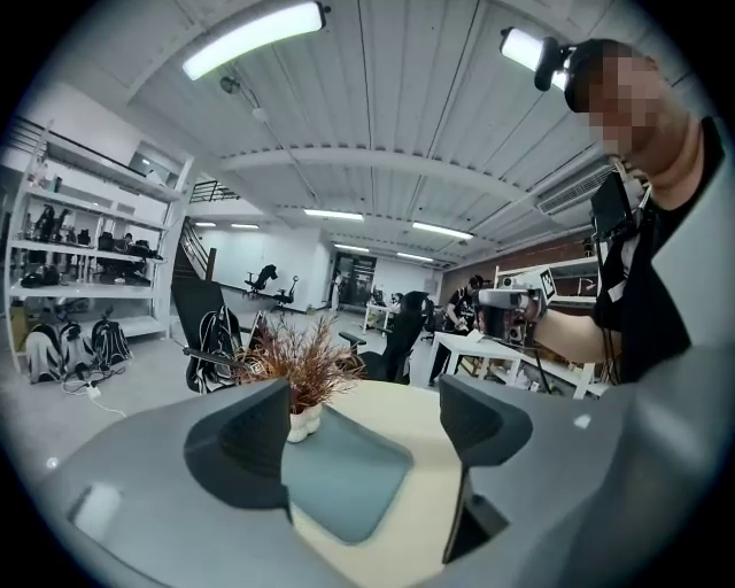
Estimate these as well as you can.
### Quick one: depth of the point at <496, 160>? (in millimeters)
1475 mm.

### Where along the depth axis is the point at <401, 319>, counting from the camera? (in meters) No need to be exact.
Close to 1.18 m.

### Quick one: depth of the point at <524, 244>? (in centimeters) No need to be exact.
Maybe 275 cm.

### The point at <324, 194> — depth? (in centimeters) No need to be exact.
The camera is 331 cm from the point at <324, 194>.

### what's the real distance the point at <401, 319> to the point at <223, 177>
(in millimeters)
approx 3880 mm

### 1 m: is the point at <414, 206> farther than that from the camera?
yes

